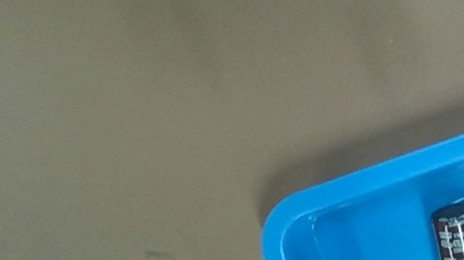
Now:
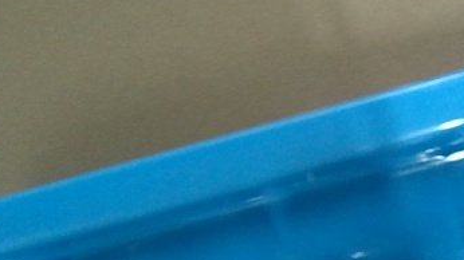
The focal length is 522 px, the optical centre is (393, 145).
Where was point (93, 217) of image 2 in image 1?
[372, 186]
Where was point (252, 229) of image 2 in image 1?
[430, 188]
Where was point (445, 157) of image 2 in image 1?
out of view
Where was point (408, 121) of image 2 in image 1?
out of view
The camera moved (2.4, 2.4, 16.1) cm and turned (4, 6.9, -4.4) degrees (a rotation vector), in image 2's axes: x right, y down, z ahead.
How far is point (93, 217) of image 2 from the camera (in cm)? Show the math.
In image 1: (372, 186)
Lens distortion: small
With the camera's turn undone = (372, 186) rotated by (-4, -6.9, 4.4) degrees = (303, 219)
Disparity in x = 303 - 93 = 210 px
Pixels from centre = 303 - 393 = -90 px
Depth = (focal length * move right - pixels from centre * move ahead) / disparity = (522 * 2.4 - (-90) * 16.1) / 210 = (1252.8 - (-1449)) / 210 = 2701.8 / 210 = 12.9 cm
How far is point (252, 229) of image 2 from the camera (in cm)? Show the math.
In image 1: (430, 188)
Lens distortion: small
With the camera's turn undone = (430, 188) rotated by (-4, -6.9, 4.4) degrees = (362, 225)
Disparity in x = 362 - 252 = 110 px
Pixels from centre = 362 - 393 = -31 px
Depth = (focal length * move right - pixels from centre * move ahead) / disparity = (522 * 2.4 - (-31) * 16.1) / 110 = (1252.8 - (-499.1)) / 110 = 1751.9 / 110 = 15.9 cm
